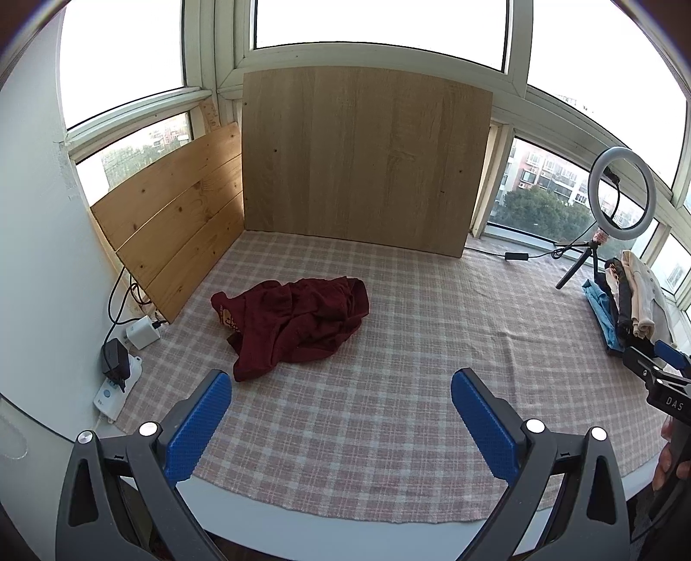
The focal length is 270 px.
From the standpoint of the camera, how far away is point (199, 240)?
0.491m

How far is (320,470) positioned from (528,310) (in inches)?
20.31

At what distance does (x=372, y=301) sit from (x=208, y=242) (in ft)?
1.201

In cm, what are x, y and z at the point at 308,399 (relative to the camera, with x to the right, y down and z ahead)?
(-4.6, 14.9, 35.5)

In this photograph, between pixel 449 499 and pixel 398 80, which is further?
pixel 398 80

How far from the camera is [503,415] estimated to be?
69 millimetres

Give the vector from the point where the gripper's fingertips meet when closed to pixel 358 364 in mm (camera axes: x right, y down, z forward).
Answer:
(27, 73, 267)

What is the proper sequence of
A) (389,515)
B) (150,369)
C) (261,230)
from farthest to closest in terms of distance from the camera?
(261,230), (150,369), (389,515)

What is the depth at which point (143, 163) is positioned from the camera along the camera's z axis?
0.382 m

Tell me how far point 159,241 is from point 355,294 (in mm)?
370

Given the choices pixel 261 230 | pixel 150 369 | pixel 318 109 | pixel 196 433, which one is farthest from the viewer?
pixel 261 230

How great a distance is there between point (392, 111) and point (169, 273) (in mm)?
529

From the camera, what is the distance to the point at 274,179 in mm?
557

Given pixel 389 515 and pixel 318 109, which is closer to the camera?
pixel 389 515

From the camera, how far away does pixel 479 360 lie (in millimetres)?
402

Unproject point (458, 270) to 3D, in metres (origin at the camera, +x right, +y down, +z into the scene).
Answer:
(0.266, -0.053, 0.564)

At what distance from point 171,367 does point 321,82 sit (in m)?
0.604

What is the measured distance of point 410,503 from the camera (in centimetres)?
25.3

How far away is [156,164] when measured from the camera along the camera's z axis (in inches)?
13.93

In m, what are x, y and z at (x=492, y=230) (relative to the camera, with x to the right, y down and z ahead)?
(0.439, -0.184, 0.672)

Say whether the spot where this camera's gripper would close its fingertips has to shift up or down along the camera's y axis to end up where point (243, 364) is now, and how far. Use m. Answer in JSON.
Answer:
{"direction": "down", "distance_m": 0.062}

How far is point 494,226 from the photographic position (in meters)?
0.688

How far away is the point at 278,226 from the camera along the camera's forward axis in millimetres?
628

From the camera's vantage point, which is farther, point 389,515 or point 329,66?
point 329,66

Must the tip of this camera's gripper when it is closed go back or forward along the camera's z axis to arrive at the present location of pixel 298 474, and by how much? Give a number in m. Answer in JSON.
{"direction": "forward", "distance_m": 0.152}

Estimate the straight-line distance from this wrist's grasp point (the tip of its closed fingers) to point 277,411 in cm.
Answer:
26.1

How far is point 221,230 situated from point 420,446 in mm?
575
